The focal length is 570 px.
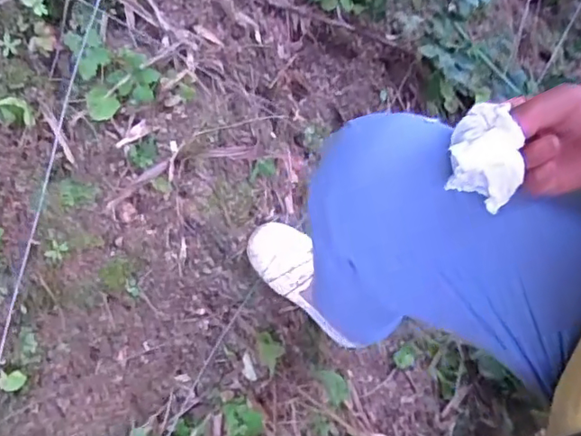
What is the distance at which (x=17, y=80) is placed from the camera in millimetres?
550

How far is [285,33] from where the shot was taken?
74.0cm

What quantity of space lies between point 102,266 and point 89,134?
14.6 cm

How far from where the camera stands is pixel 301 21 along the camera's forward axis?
0.740 metres

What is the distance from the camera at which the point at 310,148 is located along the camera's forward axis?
0.787 m

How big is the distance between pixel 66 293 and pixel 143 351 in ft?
0.361

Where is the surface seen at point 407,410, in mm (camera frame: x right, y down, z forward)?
(191, 313, 919)

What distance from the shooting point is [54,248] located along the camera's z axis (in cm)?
57.1

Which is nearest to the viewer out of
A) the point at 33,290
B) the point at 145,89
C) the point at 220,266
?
the point at 33,290

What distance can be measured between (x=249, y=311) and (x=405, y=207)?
1.116ft

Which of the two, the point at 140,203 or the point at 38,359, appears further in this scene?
the point at 140,203

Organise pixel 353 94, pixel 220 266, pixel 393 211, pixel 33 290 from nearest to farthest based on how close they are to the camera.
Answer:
1. pixel 393 211
2. pixel 33 290
3. pixel 220 266
4. pixel 353 94

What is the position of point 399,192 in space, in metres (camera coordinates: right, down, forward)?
(0.084, -0.020, 0.435)

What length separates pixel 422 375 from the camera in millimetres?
932

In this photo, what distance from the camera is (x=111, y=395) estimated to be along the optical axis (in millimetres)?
619

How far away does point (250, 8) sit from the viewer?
0.707 m

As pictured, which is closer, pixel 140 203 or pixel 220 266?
pixel 140 203

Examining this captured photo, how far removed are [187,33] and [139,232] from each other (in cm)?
24.1

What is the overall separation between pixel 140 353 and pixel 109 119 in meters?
0.264

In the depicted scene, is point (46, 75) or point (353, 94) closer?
point (46, 75)

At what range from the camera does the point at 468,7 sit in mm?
733

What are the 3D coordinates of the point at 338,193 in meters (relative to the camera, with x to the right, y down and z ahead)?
(0.037, -0.019, 0.433)

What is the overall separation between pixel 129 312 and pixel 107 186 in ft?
0.471
